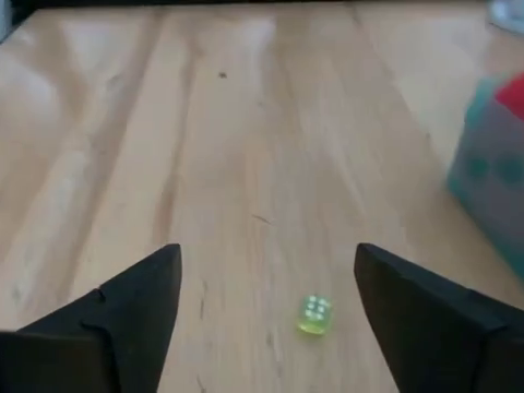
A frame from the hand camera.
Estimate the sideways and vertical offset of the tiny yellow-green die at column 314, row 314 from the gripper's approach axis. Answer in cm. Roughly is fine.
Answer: Go 3 centimetres to the right and 6 centimetres down.
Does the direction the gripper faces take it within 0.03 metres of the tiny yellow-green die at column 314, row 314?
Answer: no
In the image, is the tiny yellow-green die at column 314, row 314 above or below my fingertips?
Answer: The tiny yellow-green die at column 314, row 314 appears below the fingertips in the image.
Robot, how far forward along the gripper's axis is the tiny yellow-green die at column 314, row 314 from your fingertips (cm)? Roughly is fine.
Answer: Estimated 5 centimetres.
